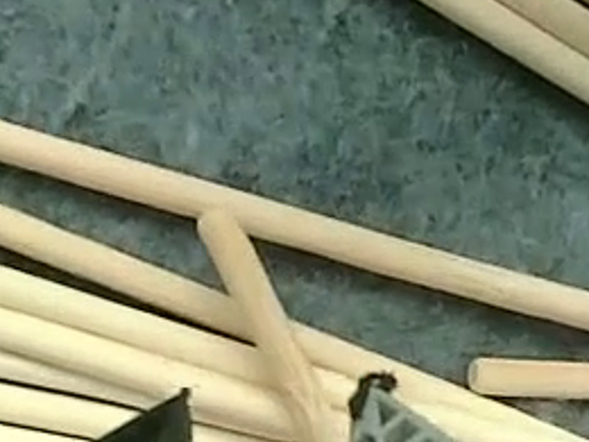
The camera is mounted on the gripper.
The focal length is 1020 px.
Point (x=510, y=98) lies at roughly 16 centimetres from the camera.
In this image, the depth of point (x=209, y=125) is roughly 15 centimetres.
The distance separating point (x=270, y=94) and point (x=316, y=148) is roughly 1 centimetre.
The distance between the lens and point (x=182, y=440) is 13 centimetres.
The photo places point (x=270, y=94) at a depth of 15 centimetres.
The direct distance between point (x=209, y=125) and point (x=180, y=277) works out to 2 centimetres.
In camera coordinates, point (x=180, y=277) has a depth of 15 centimetres.
Measured from the camera, point (x=125, y=53) is 15 centimetres away.
